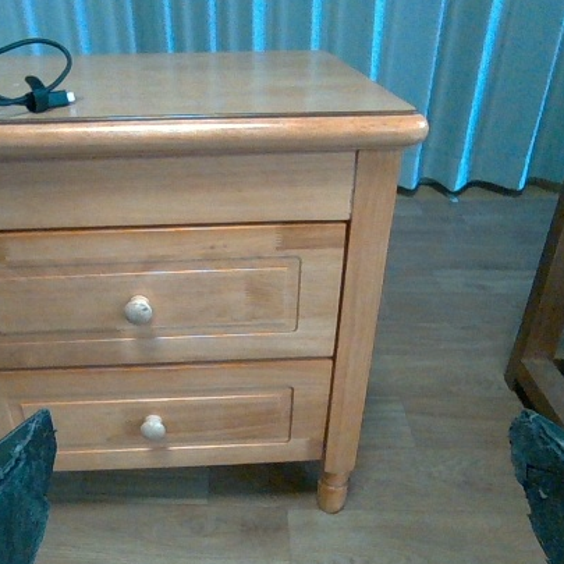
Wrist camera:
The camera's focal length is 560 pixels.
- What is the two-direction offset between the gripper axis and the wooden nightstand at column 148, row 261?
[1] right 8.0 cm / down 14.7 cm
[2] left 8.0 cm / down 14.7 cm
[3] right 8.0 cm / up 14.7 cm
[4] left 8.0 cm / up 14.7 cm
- 2
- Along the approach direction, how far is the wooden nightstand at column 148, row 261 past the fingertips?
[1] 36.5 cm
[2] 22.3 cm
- 1
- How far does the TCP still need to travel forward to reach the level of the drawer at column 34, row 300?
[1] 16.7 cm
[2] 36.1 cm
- 2
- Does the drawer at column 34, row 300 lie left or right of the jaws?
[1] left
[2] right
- 1
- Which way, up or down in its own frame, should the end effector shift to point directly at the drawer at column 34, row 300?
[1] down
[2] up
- 1
